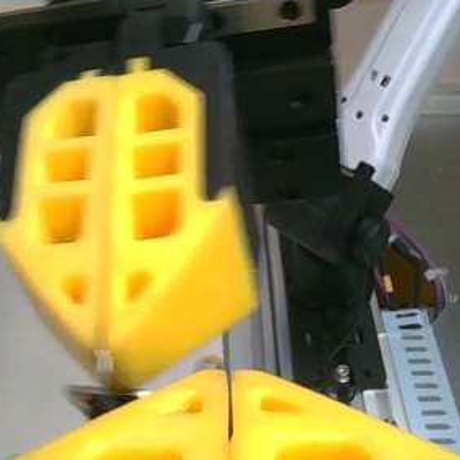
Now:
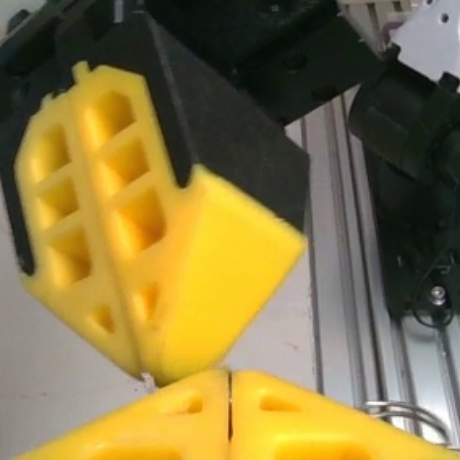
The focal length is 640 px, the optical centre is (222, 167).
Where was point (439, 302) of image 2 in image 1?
[344, 379]
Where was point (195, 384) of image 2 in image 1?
on the gripper
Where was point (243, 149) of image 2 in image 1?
moved
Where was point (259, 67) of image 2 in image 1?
moved
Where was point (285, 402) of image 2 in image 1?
on the gripper
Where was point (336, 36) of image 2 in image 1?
moved
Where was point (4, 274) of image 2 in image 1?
out of view
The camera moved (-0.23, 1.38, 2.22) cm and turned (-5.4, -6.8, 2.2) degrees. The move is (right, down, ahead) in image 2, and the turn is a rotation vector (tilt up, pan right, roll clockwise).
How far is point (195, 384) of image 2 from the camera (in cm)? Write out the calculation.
Same point in image 1: it moves with the camera, so can't triangulate
Estimated depth ≈ 8.5 cm
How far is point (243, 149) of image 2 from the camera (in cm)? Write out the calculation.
Same point in image 1: it moved, so can't triangulate
Estimated depth ≈ 13.1 cm
